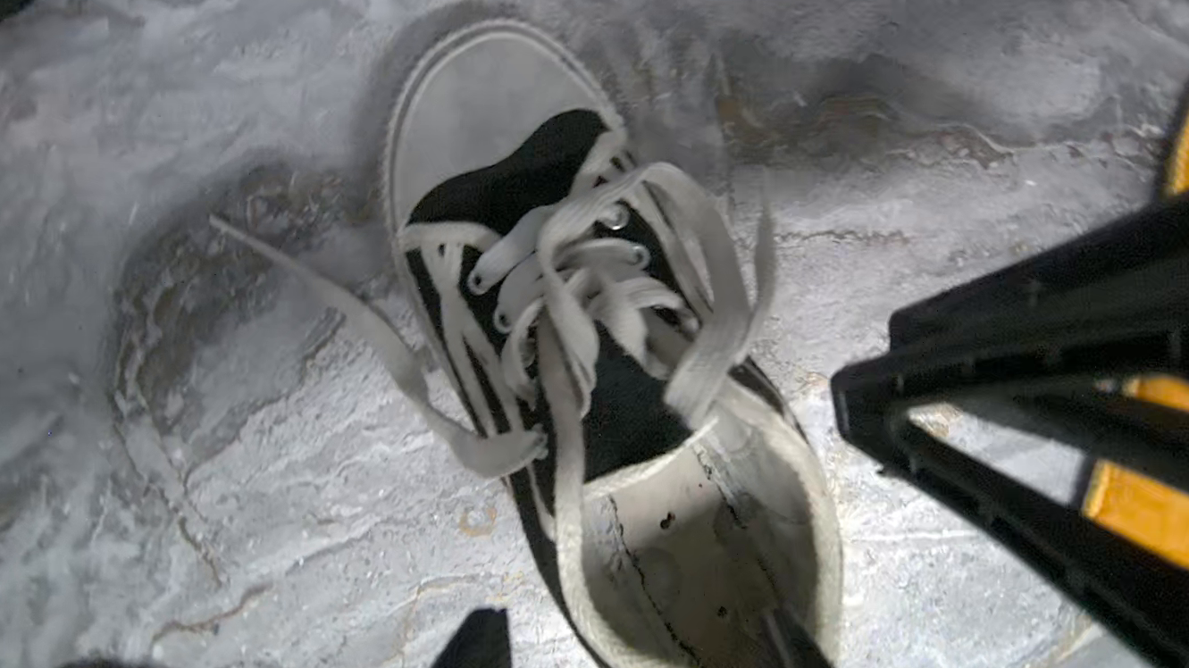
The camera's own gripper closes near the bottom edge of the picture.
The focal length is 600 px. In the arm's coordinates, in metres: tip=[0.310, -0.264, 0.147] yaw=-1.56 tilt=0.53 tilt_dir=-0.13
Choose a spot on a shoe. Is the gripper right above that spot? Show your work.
Shoe: at (581, 321)
Where the gripper would land: (606, 468)
Gap right in the picture: about -0.008 m
Gap up in the picture: about 0.050 m
Picture right, in the arm's axes = (cos(yaw), sin(yaw)) = (cos(-1.56), sin(-1.56)) = (0.011, -1.000)
Picture up, in the arm's axes = (-sin(yaw), cos(yaw)) = (1.000, 0.011)
Move = gap right * picture right + gap up * picture up = -0.008 * (0.011, -1.000) + 0.050 * (1.000, 0.011) = (0.050, 0.009) m
New position = tip + move = (0.310, -0.264) + (0.050, 0.009) = (0.360, -0.255) m
Distance to move = sqrt(0.050^2 + 0.009^2) = 0.051 m
Lined up (within 0.02 m)? 0.051 >= 0.02, so no
